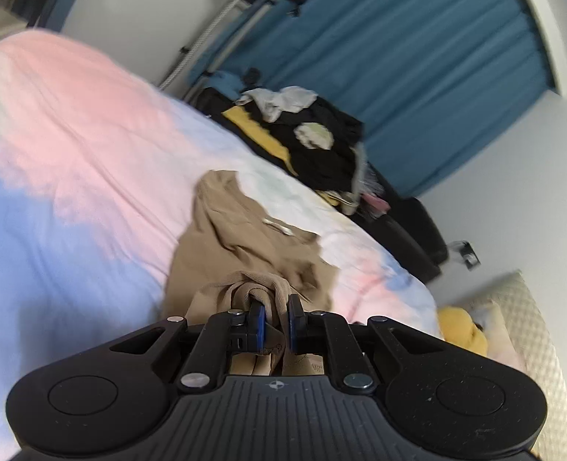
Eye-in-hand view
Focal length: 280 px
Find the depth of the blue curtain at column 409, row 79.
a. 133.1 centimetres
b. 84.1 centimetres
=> a. 133.1 centimetres
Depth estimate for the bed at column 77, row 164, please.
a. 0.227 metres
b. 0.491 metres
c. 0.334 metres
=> a. 0.227 metres
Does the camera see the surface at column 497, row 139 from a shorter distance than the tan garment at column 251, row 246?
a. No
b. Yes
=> a. No
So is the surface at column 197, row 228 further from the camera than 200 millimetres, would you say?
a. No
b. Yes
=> b. Yes
